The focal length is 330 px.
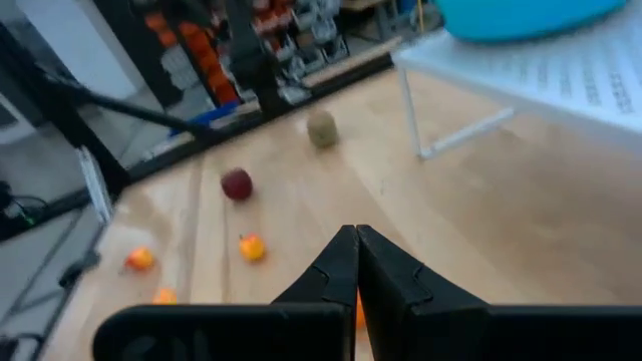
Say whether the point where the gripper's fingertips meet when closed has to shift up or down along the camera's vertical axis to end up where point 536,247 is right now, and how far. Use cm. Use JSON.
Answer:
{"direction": "down", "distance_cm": 3.6}

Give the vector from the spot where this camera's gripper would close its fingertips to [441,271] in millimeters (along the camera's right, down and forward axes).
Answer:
(93, 59, 170)

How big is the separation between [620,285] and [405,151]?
26.1 cm

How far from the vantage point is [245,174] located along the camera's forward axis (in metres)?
0.471

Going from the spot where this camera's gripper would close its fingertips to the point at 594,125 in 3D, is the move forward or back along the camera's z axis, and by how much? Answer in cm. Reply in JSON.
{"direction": "forward", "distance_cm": 5.5}

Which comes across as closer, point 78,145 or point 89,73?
point 78,145

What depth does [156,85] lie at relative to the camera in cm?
371.1

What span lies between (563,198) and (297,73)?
216.7 centimetres

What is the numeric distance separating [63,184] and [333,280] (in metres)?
3.797

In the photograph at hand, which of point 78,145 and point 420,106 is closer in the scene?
point 420,106

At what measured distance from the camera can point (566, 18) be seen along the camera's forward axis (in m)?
0.227

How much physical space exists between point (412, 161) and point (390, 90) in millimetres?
252

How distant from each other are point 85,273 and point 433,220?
49.2 centimetres

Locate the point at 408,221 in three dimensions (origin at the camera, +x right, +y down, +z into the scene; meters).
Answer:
(0.090, 0.041, 0.339)

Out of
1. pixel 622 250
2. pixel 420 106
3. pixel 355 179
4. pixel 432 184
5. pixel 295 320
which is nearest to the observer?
pixel 295 320

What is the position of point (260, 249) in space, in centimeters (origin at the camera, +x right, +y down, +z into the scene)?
(-7.0, 7.6, 36.4)

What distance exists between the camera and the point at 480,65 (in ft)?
0.832

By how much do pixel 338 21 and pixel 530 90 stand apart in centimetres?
226.0

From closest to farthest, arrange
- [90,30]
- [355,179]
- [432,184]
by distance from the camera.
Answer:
[432,184]
[355,179]
[90,30]

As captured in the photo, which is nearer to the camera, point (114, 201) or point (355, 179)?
point (355, 179)

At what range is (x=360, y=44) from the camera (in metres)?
3.490

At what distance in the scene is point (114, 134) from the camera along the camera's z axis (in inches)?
151.04

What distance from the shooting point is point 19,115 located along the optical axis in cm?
448.1

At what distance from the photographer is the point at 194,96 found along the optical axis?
104.78 inches

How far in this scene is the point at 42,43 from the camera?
4.223 m

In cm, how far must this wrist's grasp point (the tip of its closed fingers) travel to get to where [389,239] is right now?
23.0

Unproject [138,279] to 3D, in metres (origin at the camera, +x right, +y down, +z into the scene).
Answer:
(-0.238, 0.126, 0.415)
